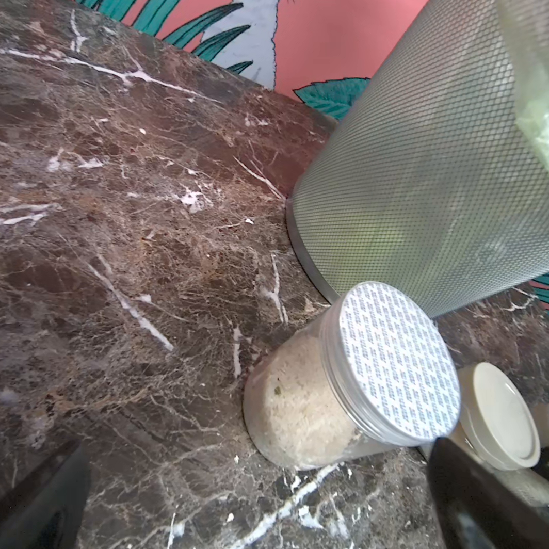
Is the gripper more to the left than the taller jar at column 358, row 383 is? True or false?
True

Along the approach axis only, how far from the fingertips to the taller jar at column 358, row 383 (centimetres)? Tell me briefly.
Around 5.9 cm forward.

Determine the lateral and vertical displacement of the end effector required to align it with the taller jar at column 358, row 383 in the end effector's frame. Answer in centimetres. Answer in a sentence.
It's 4.9 cm right and 3.4 cm down in the gripper's frame.

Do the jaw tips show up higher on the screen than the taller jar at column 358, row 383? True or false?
False.

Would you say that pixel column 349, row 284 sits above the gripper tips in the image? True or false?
True.

